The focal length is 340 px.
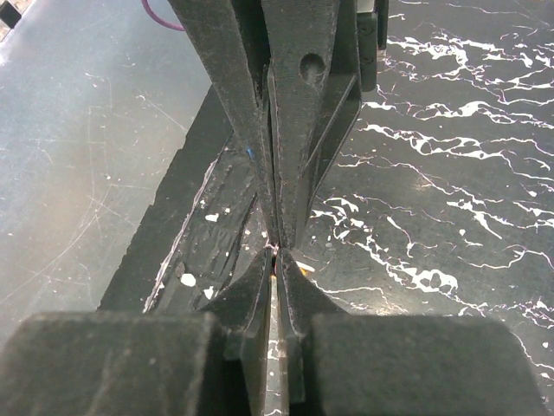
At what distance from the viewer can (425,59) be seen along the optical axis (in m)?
0.440

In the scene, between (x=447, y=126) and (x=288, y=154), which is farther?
(x=447, y=126)

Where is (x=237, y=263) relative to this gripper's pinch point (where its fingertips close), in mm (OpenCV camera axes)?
(-44, 39, 237)

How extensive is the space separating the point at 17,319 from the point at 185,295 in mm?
201

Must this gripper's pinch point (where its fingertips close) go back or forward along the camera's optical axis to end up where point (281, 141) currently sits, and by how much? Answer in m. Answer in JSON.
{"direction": "back", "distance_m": 0.028}

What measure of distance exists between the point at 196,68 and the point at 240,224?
24.5cm

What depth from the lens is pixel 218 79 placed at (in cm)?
11.5

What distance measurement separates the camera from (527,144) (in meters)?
0.385

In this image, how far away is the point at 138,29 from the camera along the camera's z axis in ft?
1.713

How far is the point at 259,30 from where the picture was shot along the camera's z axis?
0.105m

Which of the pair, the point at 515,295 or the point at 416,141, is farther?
the point at 416,141

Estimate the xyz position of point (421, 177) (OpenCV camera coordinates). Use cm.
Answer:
(16.6, -3.9, 38.7)

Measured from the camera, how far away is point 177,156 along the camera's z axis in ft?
1.424

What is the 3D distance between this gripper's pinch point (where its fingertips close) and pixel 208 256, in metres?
0.255

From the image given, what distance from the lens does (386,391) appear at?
2.9cm

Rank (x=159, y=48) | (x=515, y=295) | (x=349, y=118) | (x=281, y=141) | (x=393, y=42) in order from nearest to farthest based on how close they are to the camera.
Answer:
(x=281, y=141) < (x=349, y=118) < (x=515, y=295) < (x=393, y=42) < (x=159, y=48)

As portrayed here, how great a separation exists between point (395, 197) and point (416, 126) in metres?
0.098

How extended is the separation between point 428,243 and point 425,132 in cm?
13.8

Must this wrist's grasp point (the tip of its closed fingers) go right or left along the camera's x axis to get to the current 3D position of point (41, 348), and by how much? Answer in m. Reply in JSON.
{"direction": "left", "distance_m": 0.020}

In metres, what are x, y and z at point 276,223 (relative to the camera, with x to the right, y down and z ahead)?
(0.000, 0.005, 0.143)

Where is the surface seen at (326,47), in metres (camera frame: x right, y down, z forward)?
(0.014, -0.048, 0.098)

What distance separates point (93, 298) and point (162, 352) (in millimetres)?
415

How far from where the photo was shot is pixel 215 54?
109mm

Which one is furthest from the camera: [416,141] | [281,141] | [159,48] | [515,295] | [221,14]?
[159,48]

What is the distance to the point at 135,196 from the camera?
423 mm

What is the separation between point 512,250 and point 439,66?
245 millimetres
